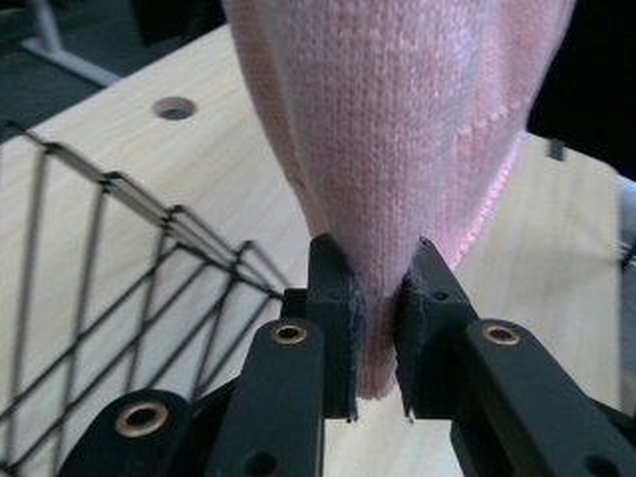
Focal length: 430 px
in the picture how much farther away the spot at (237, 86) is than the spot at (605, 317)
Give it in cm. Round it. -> 17
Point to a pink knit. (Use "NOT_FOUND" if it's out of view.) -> (416, 130)
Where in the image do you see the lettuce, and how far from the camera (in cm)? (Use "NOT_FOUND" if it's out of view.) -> NOT_FOUND
